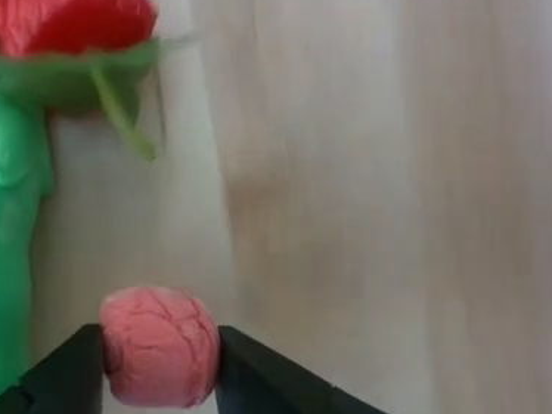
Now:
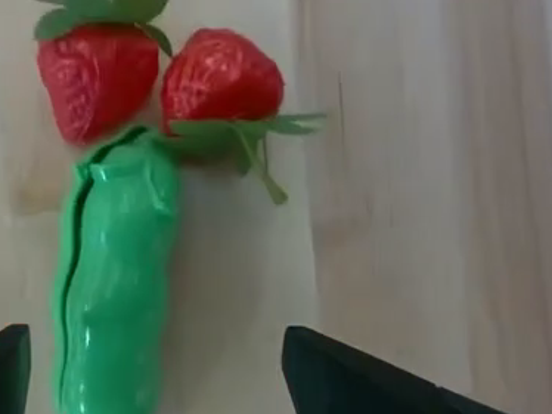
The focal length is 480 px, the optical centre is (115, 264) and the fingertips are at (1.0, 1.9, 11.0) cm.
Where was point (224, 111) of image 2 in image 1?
[68, 43]
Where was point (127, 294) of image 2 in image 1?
out of view
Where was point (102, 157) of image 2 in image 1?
out of view
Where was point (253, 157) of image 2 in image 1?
[115, 102]
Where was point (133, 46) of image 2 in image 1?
out of view
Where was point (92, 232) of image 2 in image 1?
out of view
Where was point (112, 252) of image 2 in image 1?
out of view
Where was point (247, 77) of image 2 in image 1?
out of view
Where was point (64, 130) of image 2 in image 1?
out of view
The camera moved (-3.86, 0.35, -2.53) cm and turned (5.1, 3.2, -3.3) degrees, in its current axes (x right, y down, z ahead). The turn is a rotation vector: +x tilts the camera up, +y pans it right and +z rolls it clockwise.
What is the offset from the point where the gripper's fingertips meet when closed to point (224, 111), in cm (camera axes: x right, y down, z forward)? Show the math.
Match in image 1: (68, 43)
Lens distortion: small
With the camera's turn undone = (68, 43) rotated by (-5.1, -3.2, 3.3) degrees = (54, 89)
Parallax in x = 54 - 224 = -170 px
Pixels from centre = 54 - 115 = -61 px
Depth = (focal length * move right - pixels from centre * move ahead) / parallax = (480 * (-3.86) - (-61) * (-2.53)) / (-170) = (-1852.8 - 154.33) / (-170) = -2007.13 / (-170) = 11.8 cm
Right of the camera = (x - centre x) * depth / focal length = (224 - 115) * 11.8 / 480 = 2.7 cm
Down from the camera = (y - centre y) * depth / focal length = (111 - 264) * 11.8 / 480 = -3.8 cm
From the fingertips = (right, down, depth) - fingertips = (2.7, -3.8, 11.8) - (1.0, 1.9, 11.0) = (1.7, -5.7, 0.8) cm
Between the fingers? no
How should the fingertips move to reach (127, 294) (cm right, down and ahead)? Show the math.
Match in image 1: out of view, so can't triangulate
Depth ≈ 12.1 cm
Right of the camera = (x - centre x) * depth / focal length = (127 - 115) * 12.1 / 480 = 0.3 cm
Down from the camera = (y - centre y) * depth / focal length = (294 - 264) * 12.1 / 480 = 0.8 cm
From the fingertips = (right, down, depth) - fingertips = (0.3, 0.8, 12.1) - (1.0, 1.9, 11.0) = (-0.7, -1.1, 1.1) cm
Between the fingers? maybe
